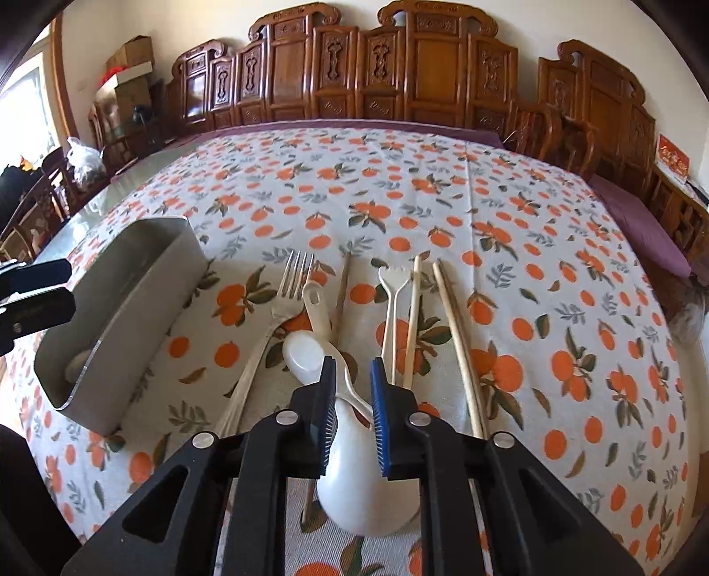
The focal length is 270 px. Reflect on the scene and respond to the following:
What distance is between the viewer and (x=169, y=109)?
1239 mm

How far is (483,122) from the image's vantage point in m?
0.87

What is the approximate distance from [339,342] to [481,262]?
15.2 cm

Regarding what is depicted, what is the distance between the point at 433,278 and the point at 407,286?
2.6cm

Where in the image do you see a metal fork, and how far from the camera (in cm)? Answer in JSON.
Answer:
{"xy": [284, 301], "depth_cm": 21.2}

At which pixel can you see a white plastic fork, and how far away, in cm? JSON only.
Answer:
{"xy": [392, 288], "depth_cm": 21.5}

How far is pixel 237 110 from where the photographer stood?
1159 mm

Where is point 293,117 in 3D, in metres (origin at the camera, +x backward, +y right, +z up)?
(-1.119, -0.299, 0.907)

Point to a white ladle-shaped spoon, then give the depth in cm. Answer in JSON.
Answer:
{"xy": [368, 488], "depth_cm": 10.4}

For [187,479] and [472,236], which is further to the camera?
[472,236]

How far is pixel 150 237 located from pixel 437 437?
0.33m

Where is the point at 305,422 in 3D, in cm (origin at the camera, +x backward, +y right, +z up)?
(-7.8, -1.5, -3.8)

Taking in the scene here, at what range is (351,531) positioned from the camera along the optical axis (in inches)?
3.96

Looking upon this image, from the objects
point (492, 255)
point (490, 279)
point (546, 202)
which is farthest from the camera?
point (546, 202)

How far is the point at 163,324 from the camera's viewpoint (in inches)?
7.53

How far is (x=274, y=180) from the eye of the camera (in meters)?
0.36

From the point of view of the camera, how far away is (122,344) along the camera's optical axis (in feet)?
0.48

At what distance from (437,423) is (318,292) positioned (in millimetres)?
156

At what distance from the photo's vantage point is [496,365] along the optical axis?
0.547 ft

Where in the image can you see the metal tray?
[133,284]

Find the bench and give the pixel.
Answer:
(641, 225)

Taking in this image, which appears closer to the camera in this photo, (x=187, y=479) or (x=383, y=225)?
(x=187, y=479)
